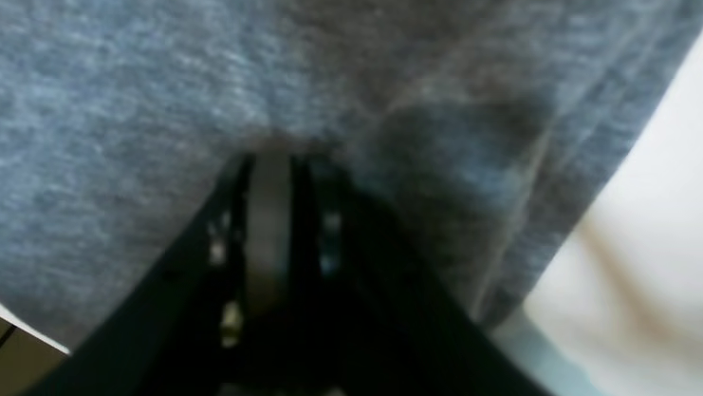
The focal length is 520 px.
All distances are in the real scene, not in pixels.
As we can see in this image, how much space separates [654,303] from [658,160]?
3.1cm

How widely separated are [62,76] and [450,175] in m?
0.10

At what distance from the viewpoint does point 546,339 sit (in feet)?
0.40

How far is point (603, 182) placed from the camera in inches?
4.38

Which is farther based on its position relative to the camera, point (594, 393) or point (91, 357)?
point (594, 393)

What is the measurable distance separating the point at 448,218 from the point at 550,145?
0.075 feet

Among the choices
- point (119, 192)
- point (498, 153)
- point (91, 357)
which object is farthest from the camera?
point (119, 192)

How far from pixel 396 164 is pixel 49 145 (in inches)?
3.92

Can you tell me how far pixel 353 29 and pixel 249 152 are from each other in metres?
0.04

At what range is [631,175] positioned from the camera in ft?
0.36

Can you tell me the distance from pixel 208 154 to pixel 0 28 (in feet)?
0.22

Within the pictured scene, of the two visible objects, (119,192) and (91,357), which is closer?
(91,357)

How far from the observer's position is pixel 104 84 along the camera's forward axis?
0.427 ft

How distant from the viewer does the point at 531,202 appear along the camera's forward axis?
110 mm

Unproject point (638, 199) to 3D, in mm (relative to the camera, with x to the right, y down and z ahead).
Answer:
(56, 1, 111)

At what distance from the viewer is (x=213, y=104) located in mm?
125

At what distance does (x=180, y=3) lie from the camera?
0.391ft

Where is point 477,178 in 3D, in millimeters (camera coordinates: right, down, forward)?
(23, -3, 101)

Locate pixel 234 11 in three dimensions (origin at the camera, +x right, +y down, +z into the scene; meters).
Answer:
(-0.026, -0.041, 0.116)

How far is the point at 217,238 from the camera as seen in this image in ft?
0.29

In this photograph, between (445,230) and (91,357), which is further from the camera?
(445,230)

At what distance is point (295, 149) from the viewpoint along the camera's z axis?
0.12 metres

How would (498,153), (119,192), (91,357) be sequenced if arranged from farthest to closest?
(119,192), (498,153), (91,357)
